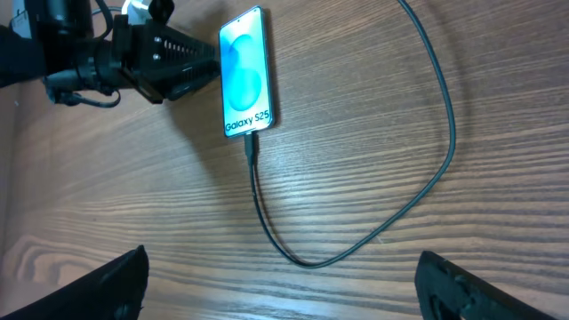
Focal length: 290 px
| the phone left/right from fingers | 4 centimetres left |
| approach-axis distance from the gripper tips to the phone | 26 centimetres |
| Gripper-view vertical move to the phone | up |
